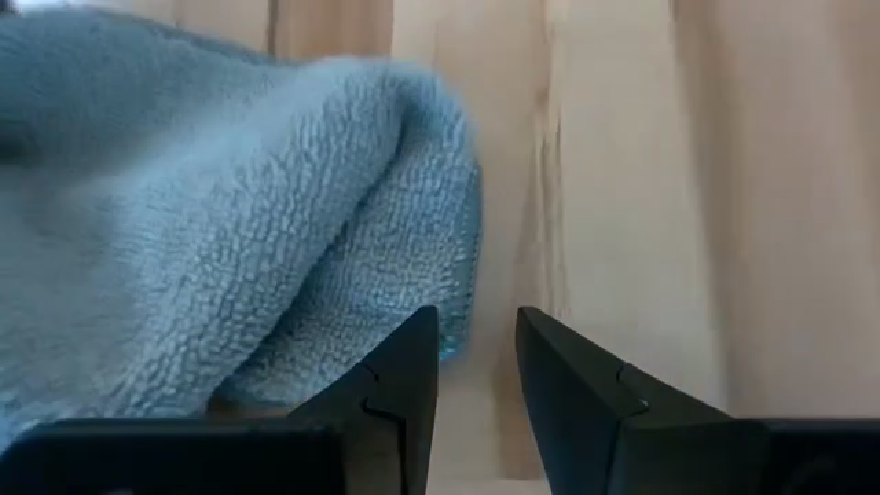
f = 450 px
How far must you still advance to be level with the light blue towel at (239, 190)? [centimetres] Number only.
1.3
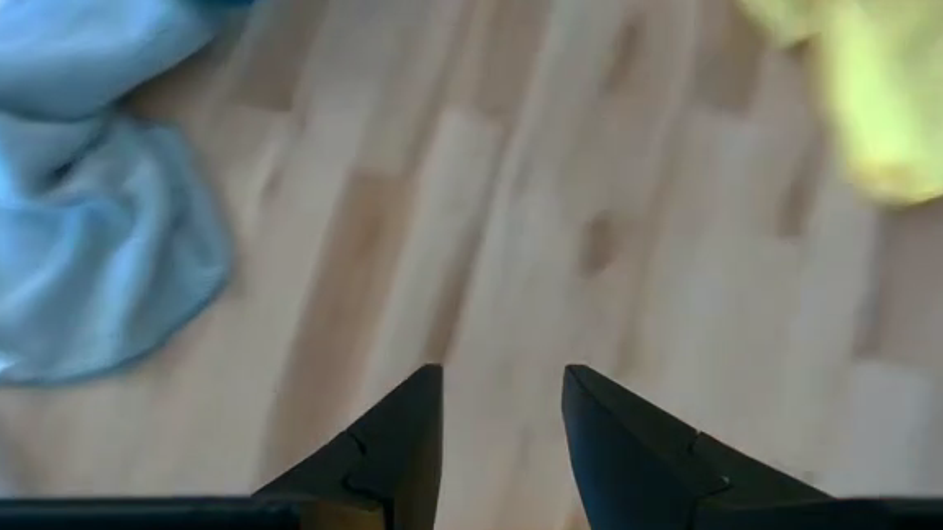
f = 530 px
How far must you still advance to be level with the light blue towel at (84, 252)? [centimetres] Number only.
18.3
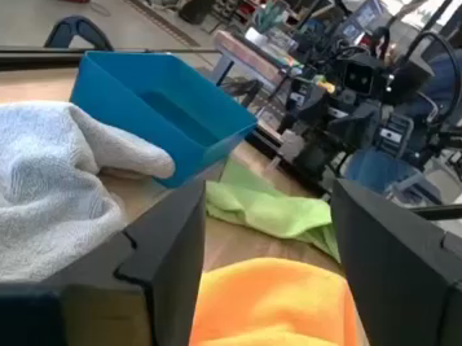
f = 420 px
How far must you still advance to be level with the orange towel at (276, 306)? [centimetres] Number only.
17.1
